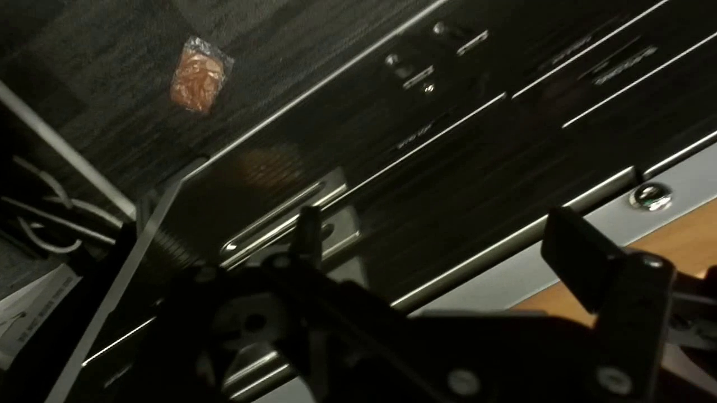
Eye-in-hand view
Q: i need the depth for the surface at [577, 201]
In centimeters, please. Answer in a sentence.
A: Looking through the camera, the surface at [577, 201] is about 26 cm away.
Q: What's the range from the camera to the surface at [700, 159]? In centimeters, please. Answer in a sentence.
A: The surface at [700, 159] appears at a camera distance of 23 cm.
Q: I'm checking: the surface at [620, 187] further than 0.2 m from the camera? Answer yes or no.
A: yes
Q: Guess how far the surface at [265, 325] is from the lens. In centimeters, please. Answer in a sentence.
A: The camera is separated from the surface at [265, 325] by 12 cm.
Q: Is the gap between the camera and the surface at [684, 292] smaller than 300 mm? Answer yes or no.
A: yes
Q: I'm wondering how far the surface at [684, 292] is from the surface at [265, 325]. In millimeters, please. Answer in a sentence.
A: Taking depth into account, the surface at [265, 325] and the surface at [684, 292] are 115 mm apart.
